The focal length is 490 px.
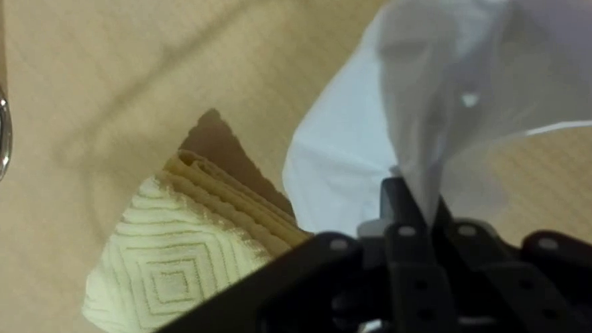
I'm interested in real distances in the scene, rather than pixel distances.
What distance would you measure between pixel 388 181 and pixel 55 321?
43.2cm

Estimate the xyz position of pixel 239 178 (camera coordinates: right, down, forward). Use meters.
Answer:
(-0.042, 0.009, 0.370)

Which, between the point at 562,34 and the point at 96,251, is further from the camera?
the point at 96,251

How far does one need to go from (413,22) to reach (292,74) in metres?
0.180

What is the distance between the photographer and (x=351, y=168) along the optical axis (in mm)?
181

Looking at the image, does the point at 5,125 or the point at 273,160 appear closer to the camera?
the point at 273,160

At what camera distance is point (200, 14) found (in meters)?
0.352

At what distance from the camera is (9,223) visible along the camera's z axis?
0.471 metres

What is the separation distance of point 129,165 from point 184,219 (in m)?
0.103

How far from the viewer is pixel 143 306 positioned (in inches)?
14.01

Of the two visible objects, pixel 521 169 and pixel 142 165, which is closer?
pixel 521 169

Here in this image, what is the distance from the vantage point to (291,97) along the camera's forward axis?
0.340 m

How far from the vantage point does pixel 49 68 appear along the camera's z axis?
1.353ft

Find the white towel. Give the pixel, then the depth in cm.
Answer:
(346, 158), 18.1 cm

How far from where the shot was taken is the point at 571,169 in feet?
0.937

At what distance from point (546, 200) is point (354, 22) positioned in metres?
0.163

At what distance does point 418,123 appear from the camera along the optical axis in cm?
14.9

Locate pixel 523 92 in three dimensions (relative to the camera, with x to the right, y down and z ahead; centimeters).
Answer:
(7.4, -2.4, 15.7)
